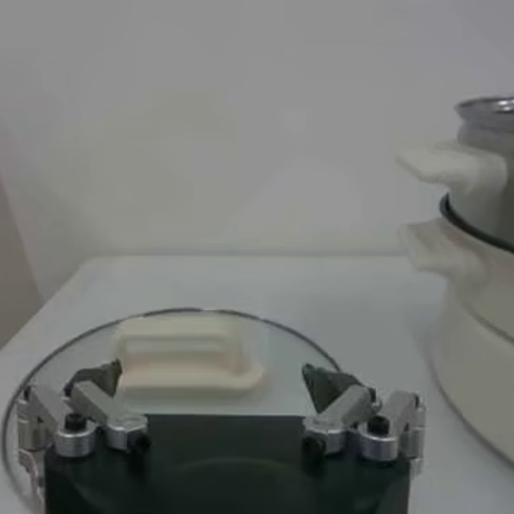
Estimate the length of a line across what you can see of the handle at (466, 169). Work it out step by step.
True size ≈ 6.8 cm
Edge pixels: (406, 151), (506, 182)
Apparent size = √((506 - 406)² + (182 - 151)²) = 105 px
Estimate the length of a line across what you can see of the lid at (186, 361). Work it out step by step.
True size ≈ 28.3 cm
Edge pixels: (47, 358), (337, 365)
Apparent size = √((337 - 47)² + (365 - 358)²) = 290 px
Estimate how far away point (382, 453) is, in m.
0.142
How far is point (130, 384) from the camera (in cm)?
36.0
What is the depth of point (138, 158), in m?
0.655
